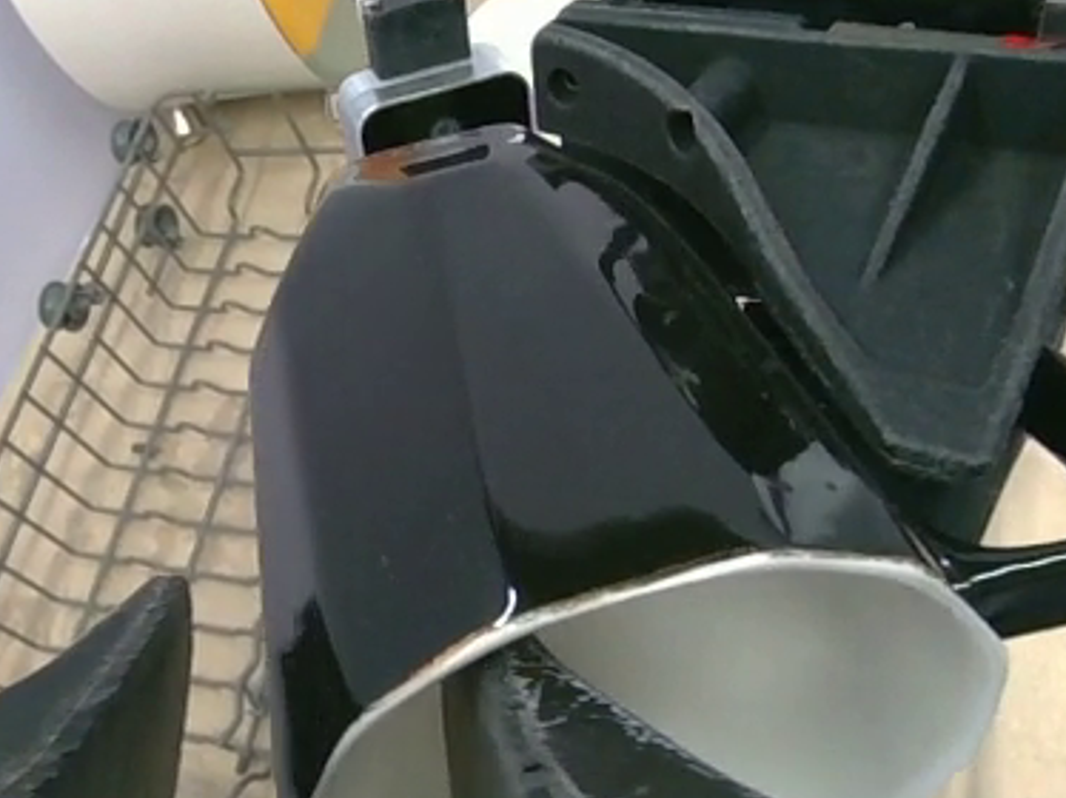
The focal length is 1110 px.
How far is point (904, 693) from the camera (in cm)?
12.3
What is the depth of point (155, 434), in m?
0.685
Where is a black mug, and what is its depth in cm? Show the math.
Pixel: (537, 423)
Opposite edges: (258, 457), (972, 752)
Apparent span = sqrt((972 - 258)**2 + (752 - 457)**2) = 773 px
Actual span ~ 9.3 cm
Distance = focal length * actual span / apparent span = 1110 * 9.3 / 773 = 13.4 cm
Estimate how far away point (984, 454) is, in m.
0.134
